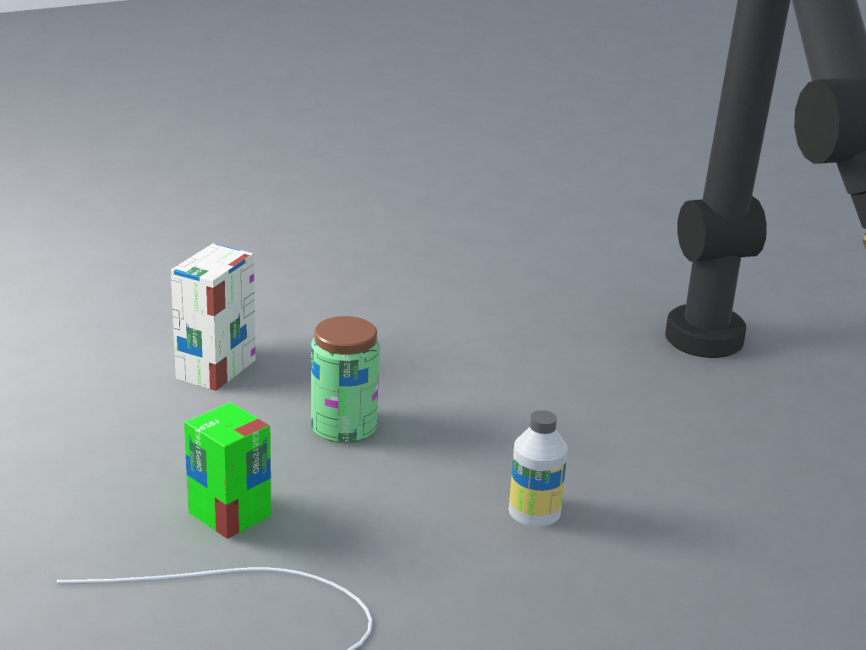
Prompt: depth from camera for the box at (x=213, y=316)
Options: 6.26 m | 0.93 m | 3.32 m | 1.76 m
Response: 1.76 m

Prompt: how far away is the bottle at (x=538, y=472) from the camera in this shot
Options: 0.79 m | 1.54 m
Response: 1.54 m

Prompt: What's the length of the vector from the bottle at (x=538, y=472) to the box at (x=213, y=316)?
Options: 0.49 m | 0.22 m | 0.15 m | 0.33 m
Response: 0.49 m

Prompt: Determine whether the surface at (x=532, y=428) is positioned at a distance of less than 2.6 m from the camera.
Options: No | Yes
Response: Yes

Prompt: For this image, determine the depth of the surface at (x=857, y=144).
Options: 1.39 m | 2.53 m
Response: 1.39 m

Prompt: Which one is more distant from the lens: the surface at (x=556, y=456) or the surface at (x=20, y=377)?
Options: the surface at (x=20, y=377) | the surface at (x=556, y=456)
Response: the surface at (x=20, y=377)

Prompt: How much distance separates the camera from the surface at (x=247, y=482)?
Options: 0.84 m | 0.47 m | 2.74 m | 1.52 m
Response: 1.52 m

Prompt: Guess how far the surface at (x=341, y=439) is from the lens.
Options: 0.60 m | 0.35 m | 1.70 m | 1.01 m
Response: 1.70 m

